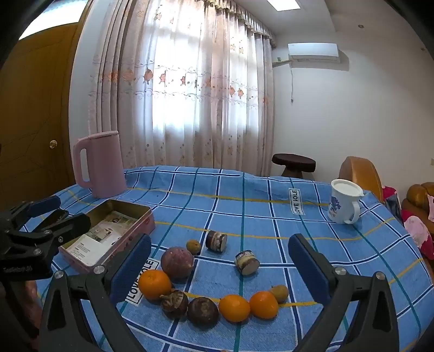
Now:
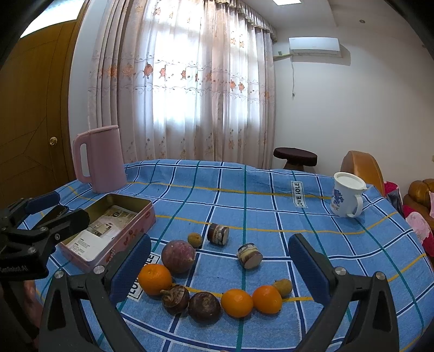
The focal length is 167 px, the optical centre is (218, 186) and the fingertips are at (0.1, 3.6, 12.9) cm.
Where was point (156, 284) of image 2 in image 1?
[156, 289]
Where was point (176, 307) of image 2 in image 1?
[175, 311]
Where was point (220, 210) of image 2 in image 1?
[219, 217]
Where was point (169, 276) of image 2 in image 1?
[168, 281]
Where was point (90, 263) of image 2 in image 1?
[90, 267]
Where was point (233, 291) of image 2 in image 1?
[231, 297]
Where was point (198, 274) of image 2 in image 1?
[196, 279]
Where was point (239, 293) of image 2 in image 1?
[236, 298]
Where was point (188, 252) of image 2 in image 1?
[186, 258]
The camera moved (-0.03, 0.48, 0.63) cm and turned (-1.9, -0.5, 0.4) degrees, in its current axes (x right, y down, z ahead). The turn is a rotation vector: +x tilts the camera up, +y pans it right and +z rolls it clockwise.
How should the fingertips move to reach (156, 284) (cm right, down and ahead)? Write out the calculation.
Match in image 1: (156, 289)
Lens distortion: too large to triangulate
Depth by eye: about 17.0 cm
Right of the camera: about -7.7 cm
Down from the camera: about 12.2 cm
From the fingertips = (right, down, depth) - fingertips = (-7.7, 12.2, 17.0) - (0.1, 3.6, 12.9) = (-7.8, 8.6, 4.1) cm
Between the fingers? no
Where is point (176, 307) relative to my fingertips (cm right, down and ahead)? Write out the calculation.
Match in image 1: (175, 311)
Lens distortion: too large to triangulate
Depth by eye: about 14.9 cm
Right of the camera: about -4.8 cm
Down from the camera: about 13.8 cm
From the fingertips = (right, down, depth) - fingertips = (-4.8, 13.8, 14.9) - (0.1, 3.6, 12.9) = (-4.9, 10.2, 2.0) cm
Between the fingers? no
